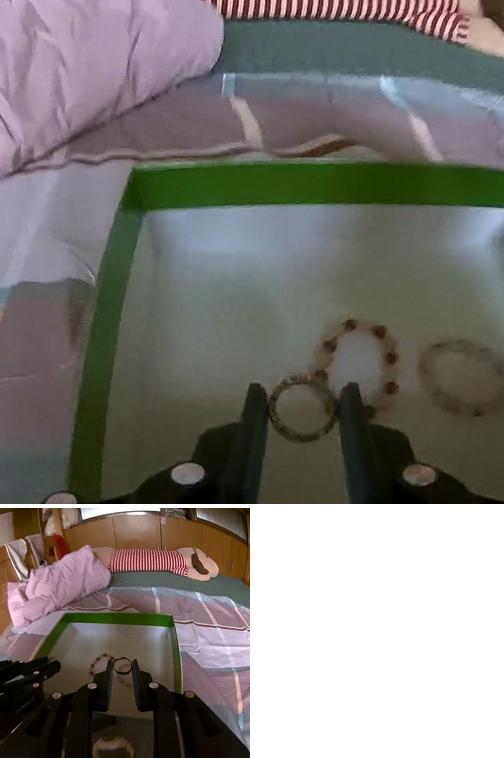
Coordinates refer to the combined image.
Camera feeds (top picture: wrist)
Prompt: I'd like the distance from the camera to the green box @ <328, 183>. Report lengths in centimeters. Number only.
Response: 25.2

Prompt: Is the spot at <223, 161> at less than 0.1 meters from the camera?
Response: No

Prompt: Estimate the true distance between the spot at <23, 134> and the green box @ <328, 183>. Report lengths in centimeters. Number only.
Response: 28.8

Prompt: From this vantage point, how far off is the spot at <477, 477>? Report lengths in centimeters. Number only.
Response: 17.2

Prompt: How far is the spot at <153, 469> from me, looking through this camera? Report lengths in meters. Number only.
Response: 0.187

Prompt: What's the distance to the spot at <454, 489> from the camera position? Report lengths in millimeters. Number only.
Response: 66

